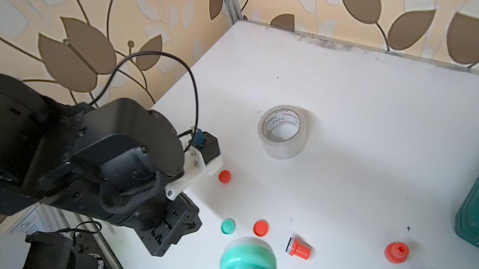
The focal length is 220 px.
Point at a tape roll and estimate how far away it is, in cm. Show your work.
Pixel: (281, 123)
Endpoints: (278, 106), (286, 159)
Span in the image = √((286 − 278)² + (159 − 106)²) = 54 px
Physical span ≈ 10.8 cm
Distance from the camera = focal length × physical span ÷ span in the image = 220 × 10.8 ÷ 54 = 44.0 cm
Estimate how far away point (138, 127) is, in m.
0.17
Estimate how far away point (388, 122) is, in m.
0.44
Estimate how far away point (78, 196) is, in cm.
18.8
